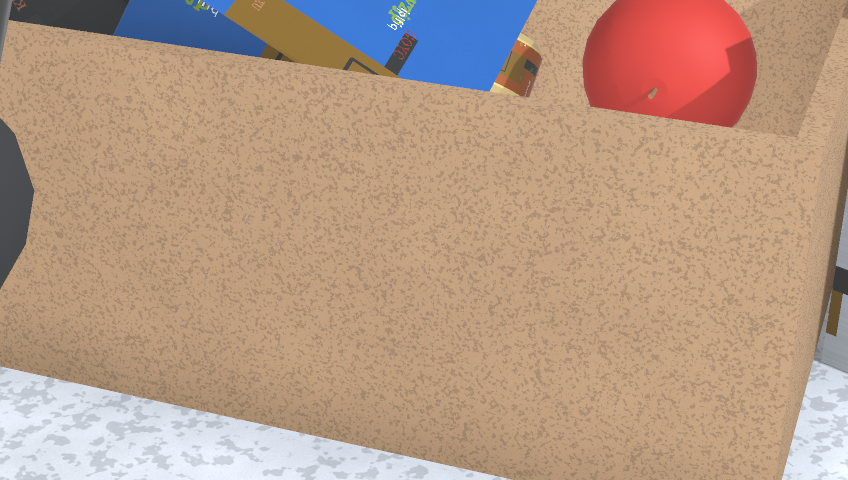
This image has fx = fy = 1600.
How much is the distance from the spot at pixel (365, 437) to the spot at pixel (829, 215)?
A) 11 cm
B) 91 cm
C) 45 cm
D) 22 cm
=> D)
how much further back is the spot at pixel (89, 330) compared to the spot at pixel (790, 275)
A) 71 cm
B) 23 cm
C) 40 cm
D) 13 cm
=> D)
Could you estimate how far the spot at pixel (435, 110) is from the camera?
A) 15 cm
B) 30 cm
C) 7 cm
D) 62 cm
=> D)
please estimate depth for the spot at pixel (608, 89)
A) 41 cm
B) 76 cm
=> B)
What's the as-the-crow-flies distance from the spot at pixel (790, 275) to the spot at pixel (608, 89)?
A) 11 cm
B) 19 cm
=> B)
I'd like the distance from the camera to the spot at pixel (365, 437).
A) 153 cm
B) 736 cm
C) 70 cm
D) 336 cm
=> C)
